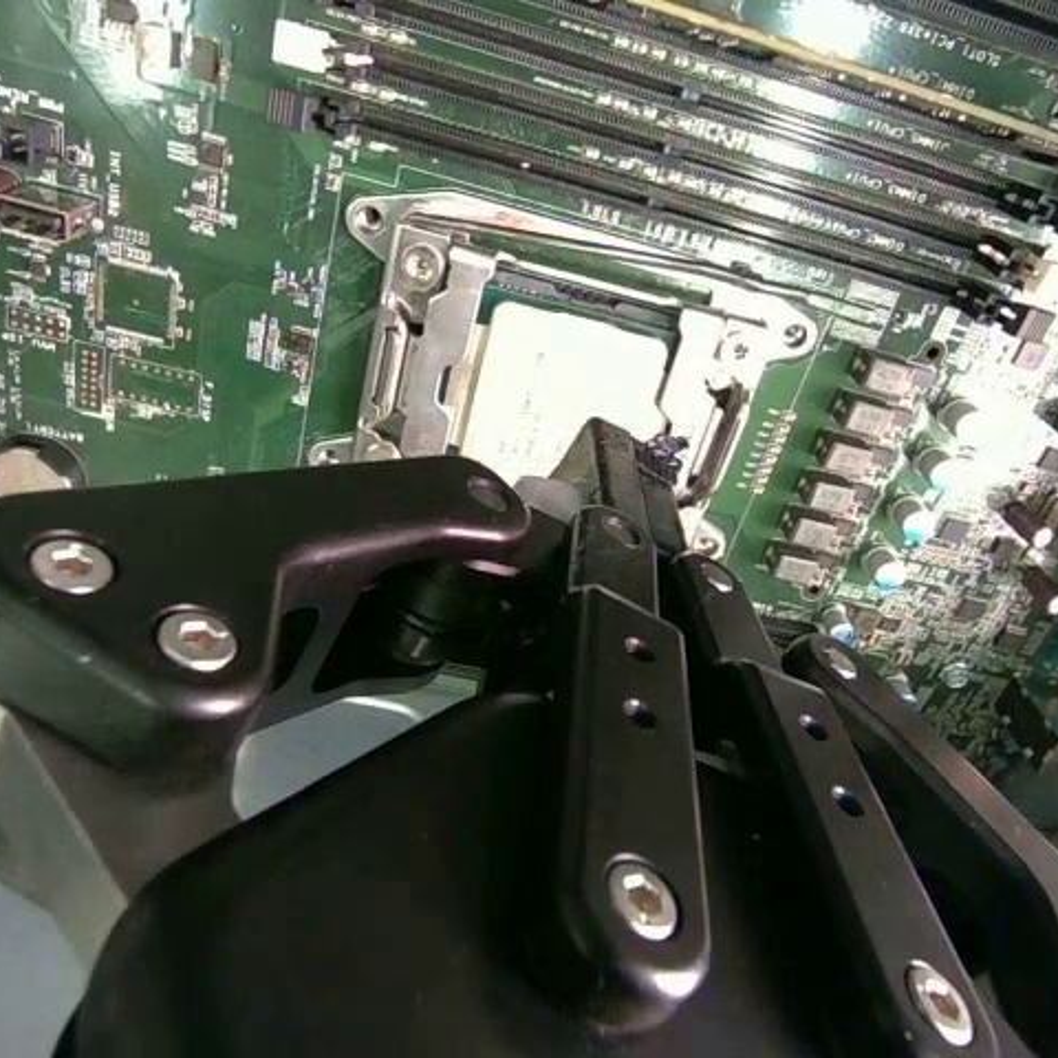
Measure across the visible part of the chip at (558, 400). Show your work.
Actual span ≈ 4.2 cm
Edges: (473, 383), (661, 422)
Apparent span = √((661 - 473)² + (422 - 383)²) = 192 px
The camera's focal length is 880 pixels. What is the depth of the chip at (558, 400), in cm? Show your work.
Depth = focal length × actual span / apparent span = 880 × 4.2 / 192 = 19.2 cm
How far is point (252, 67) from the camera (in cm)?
16.4
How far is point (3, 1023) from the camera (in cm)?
14.5
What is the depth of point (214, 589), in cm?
7.8
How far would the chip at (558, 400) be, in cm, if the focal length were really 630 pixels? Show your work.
Depth = focal length × actual span / apparent span = 630 × 4.2 / 192 = 13.8 cm
